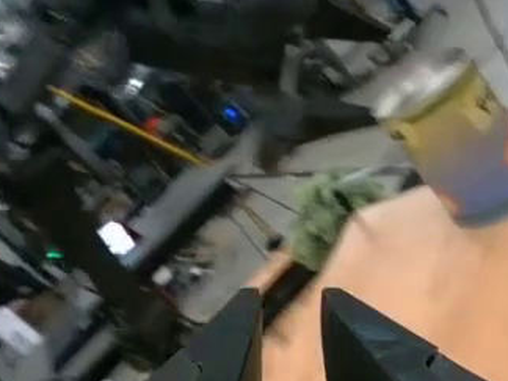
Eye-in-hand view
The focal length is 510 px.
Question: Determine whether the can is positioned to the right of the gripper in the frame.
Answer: yep

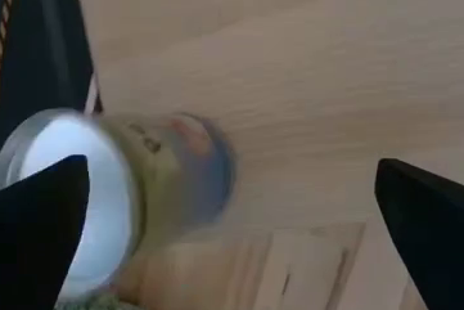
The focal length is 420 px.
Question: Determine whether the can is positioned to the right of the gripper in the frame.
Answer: nope

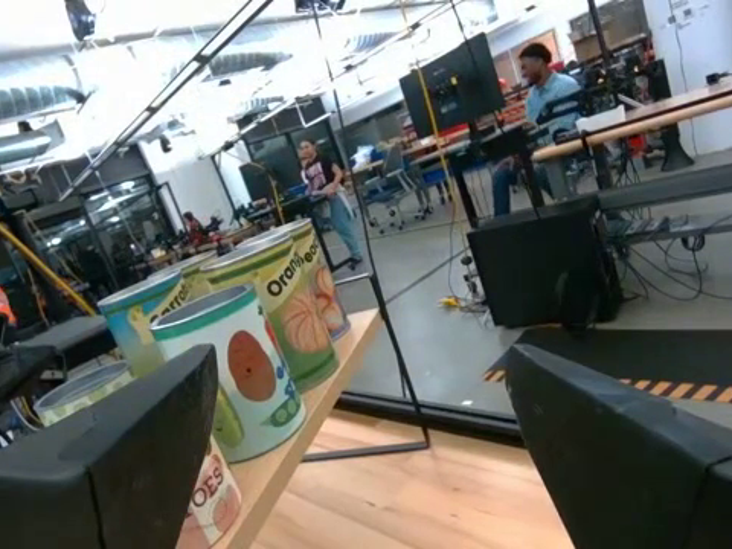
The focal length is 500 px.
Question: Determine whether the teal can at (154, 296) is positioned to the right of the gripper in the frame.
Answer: nope

